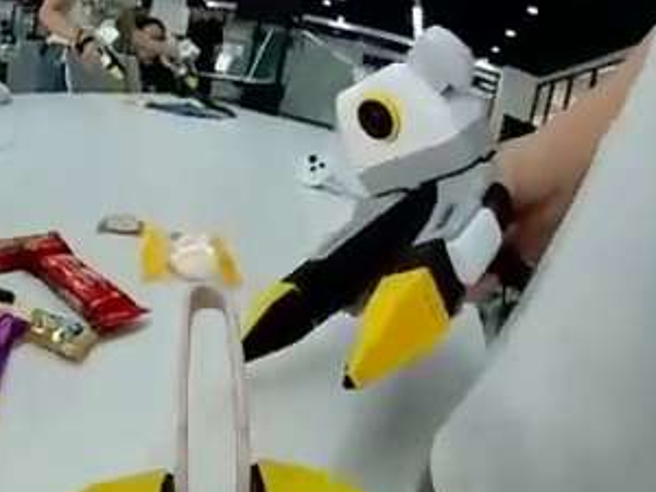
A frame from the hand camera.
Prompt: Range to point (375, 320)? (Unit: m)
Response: 0.161

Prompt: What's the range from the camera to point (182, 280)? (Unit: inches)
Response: 12.5

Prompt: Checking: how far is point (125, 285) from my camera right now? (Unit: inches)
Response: 11.3

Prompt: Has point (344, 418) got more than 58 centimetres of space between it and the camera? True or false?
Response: false

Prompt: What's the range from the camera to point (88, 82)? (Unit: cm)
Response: 142.5

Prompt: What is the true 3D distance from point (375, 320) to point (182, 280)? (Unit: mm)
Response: 199

